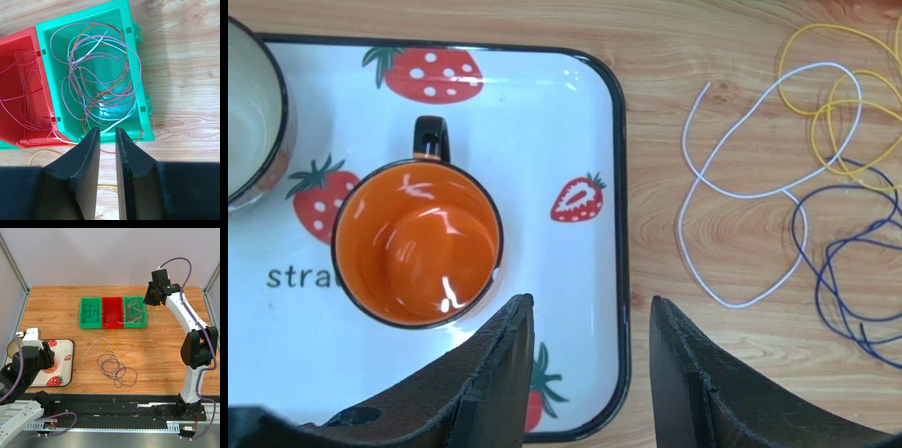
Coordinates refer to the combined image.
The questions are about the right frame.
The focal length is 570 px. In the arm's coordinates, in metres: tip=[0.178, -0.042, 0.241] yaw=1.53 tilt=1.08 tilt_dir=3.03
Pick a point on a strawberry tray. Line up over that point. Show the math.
Strawberry tray: pixel (565, 132)
Going straight down, the gripper lands at: (549, 337)
Error right in the image ≈ 0.008 m
Error up in the image ≈ 0.143 m
Image right, in the arm's axes = (cos(yaw), sin(yaw)) = (cos(1.53), sin(1.53)) = (0.041, 0.999)
Image up, in the arm's axes = (-sin(yaw), cos(yaw)) = (-0.999, 0.041)
Move = error right * image right + error up * image up = 0.008 * (0.041, 0.999) + 0.143 * (-0.999, 0.041) = (-0.143, 0.014) m
Goal = tip + move = (0.178, -0.042) + (-0.143, 0.014) = (0.035, -0.028) m
Distance to move = sqrt((-0.143)^2 + 0.014^2) = 0.144 m
Lined up already (within 0.02 m)? 0.144 >= 0.02, so no
